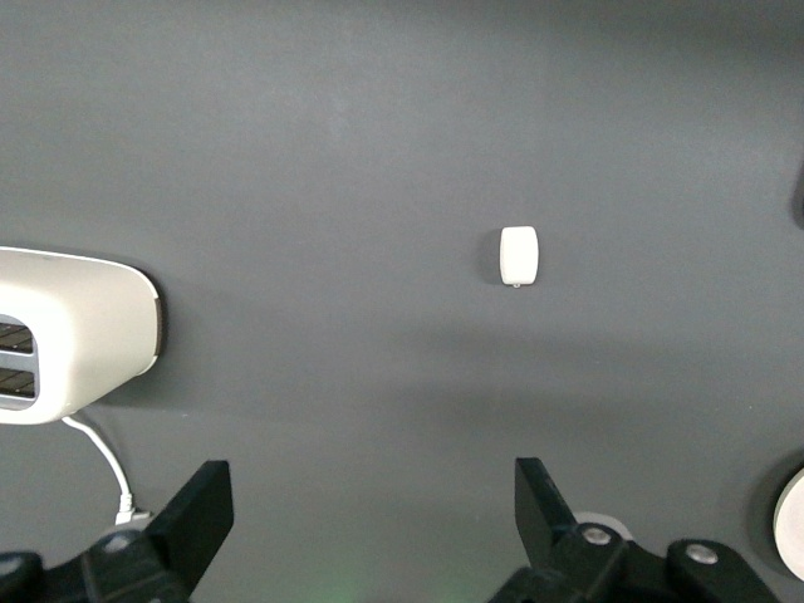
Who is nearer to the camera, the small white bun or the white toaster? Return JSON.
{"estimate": "white toaster"}
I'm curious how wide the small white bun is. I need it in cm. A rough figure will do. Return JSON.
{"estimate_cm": 4}
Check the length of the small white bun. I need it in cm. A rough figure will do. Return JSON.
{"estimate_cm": 6}
